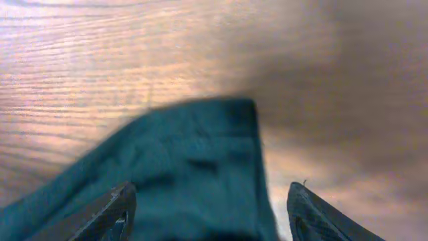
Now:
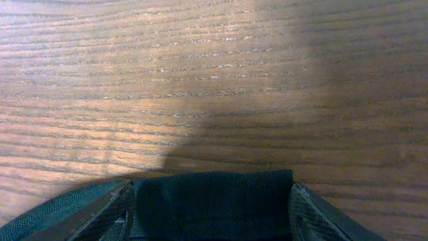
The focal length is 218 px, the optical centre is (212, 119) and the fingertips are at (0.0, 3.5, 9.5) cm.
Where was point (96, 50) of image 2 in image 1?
[133, 37]
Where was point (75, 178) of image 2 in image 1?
[130, 114]
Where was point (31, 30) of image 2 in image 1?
[86, 26]
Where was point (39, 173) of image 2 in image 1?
[107, 114]
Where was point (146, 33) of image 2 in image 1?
[164, 24]
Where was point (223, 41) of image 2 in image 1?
[213, 26]
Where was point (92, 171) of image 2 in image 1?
[140, 109]
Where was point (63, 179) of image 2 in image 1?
[123, 116]
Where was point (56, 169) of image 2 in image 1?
[118, 110]
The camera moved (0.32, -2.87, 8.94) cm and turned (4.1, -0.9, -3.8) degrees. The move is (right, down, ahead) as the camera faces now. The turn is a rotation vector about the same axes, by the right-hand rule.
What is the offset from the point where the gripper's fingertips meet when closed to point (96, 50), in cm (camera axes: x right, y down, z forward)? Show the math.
Same point in image 1: (133, 37)
Lens distortion: small
Without the rotation = (133, 37) rotated by (-4.1, 0.9, 3.8) degrees = (144, 50)
Disparity in x = 144 - 96 = 48 px
Pixels from centre = 144 - 212 = -68 px
Depth = (focal length * move right - pixels from centre * move ahead) / disparity = (218 * 0.32 - (-68) * 8.94) / 48 = (69.76 - (-607.92)) / 48 = 677.68 / 48 = 14.1 cm
Right of the camera = (x - centre x) * depth / focal length = (96 - 212) * 14.1 / 218 = -7.5 cm
Down from the camera = (y - centre y) * depth / focal length = (50 - 119) * 14.1 / 218 = -4.5 cm
From the fingertips = (right, down, depth) - fingertips = (-7.5, -4.5, 14.1) - (0.0, 3.5, 9.5) = (-7.5, -8.0, 4.6) cm
Between the fingers? no
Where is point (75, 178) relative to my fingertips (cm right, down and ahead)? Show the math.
Same point in image 1: (130, 114)
Lens distortion: small
Without the rotation = (130, 114) rotated by (-4.1, 0.9, 3.8) degrees = (134, 124)
Disparity in x = 134 - 75 = 59 px
Pixels from centre = 134 - 212 = -78 px
Depth = (focal length * move right - pixels from centre * move ahead) / disparity = (218 * 0.32 - (-78) * 8.94) / 59 = (69.76 - (-697.32)) / 59 = 767.08 / 59 = 13.0 cm
Right of the camera: about -8.3 cm
Down from the camera: about 3.6 cm
From the fingertips = (right, down, depth) - fingertips = (-8.3, 3.6, 13.0) - (0.0, 3.5, 9.5) = (-8.3, 0.1, 3.5) cm
Between the fingers? no
